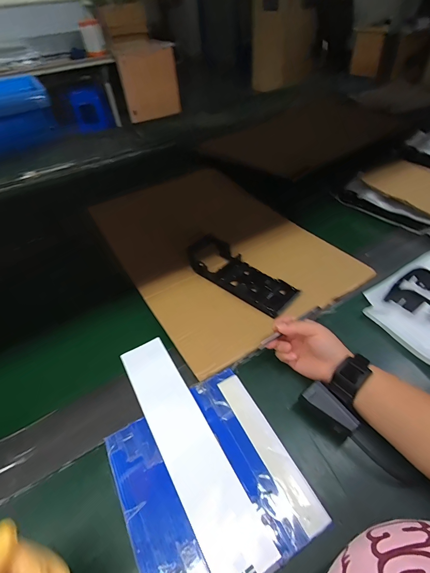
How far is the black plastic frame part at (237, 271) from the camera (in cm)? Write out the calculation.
Endpoints: (190, 244), (286, 307)
Actual size ≈ 21.5 cm
Size in the image = √((286 − 190)² + (307 − 244)²) = 115 px
Focal length ≈ 300 px
Distance from the camera = focal length × actual size ÷ size in the image = 300 × 21.5 ÷ 115 = 56.1 cm
